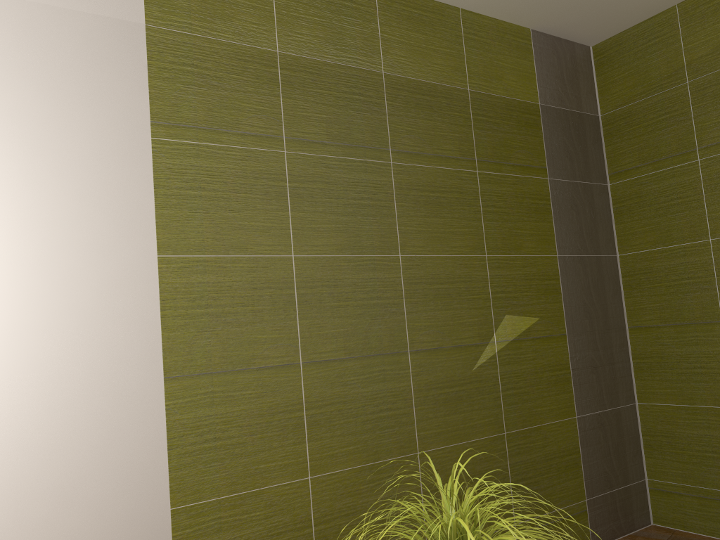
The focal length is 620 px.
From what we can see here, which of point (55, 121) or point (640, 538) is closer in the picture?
point (55, 121)

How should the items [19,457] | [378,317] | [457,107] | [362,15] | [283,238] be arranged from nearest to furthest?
[19,457]
[283,238]
[378,317]
[362,15]
[457,107]

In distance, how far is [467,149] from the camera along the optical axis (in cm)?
302

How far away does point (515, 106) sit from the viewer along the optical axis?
3.26 meters

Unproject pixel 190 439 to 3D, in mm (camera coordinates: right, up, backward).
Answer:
(-573, -573, -2105)

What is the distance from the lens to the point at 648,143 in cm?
342

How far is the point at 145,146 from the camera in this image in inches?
84.7

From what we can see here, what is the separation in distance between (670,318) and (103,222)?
9.33 ft

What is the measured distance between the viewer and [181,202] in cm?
220

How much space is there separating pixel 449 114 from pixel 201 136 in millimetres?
1259

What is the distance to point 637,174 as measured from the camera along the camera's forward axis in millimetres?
3476

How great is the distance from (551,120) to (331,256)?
165cm

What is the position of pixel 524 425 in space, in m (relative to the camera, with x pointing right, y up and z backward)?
(0.79, -0.74, -2.99)

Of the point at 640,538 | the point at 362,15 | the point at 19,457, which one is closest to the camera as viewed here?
the point at 19,457

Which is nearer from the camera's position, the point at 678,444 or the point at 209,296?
the point at 209,296

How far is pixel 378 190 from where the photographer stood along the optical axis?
269cm

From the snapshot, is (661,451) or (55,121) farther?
(661,451)

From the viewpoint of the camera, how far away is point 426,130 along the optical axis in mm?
2888

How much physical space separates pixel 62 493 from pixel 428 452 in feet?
4.65

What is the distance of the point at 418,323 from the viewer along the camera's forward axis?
2.71 meters

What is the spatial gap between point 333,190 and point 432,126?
665 millimetres

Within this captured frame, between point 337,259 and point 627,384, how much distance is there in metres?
1.96

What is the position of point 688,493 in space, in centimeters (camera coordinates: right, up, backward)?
(172, -117, -326)
